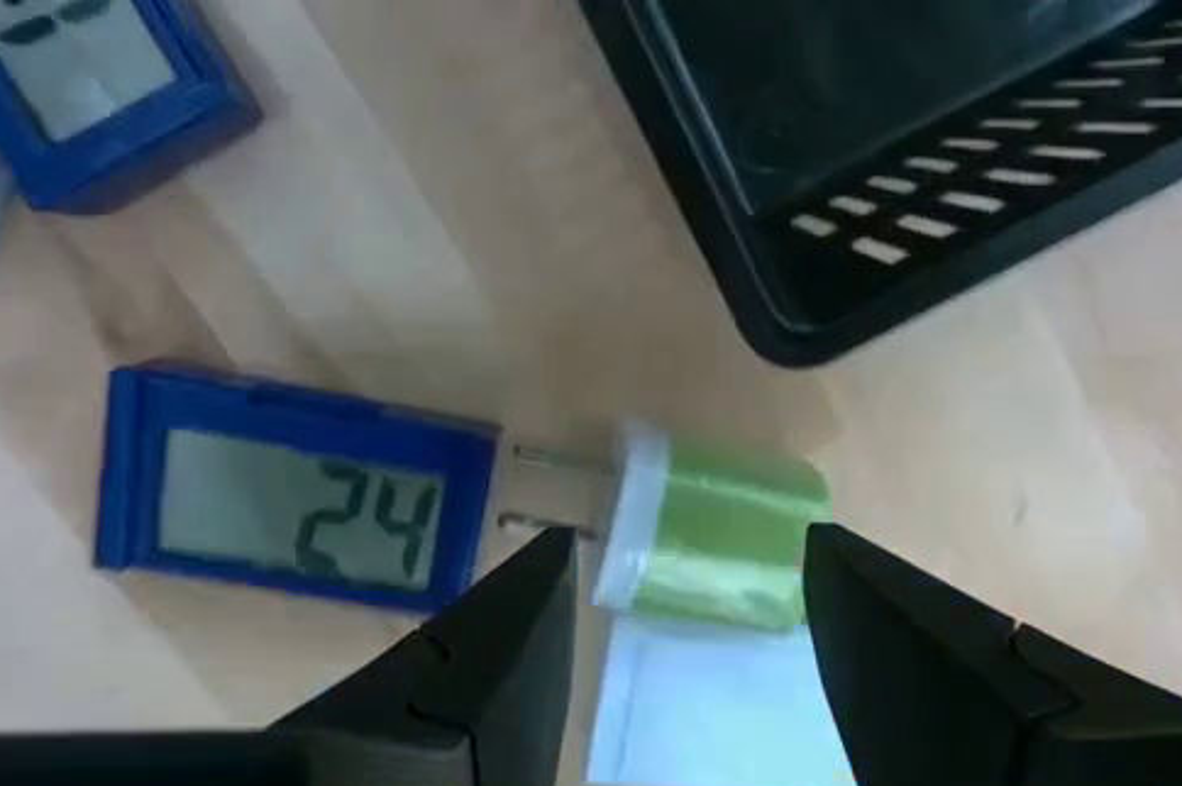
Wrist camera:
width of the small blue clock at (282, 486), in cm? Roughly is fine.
4 centimetres, roughly.
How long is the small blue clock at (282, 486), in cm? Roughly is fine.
6 centimetres, roughly.
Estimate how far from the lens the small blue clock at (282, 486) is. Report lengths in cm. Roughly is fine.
It's about 14 centimetres away.
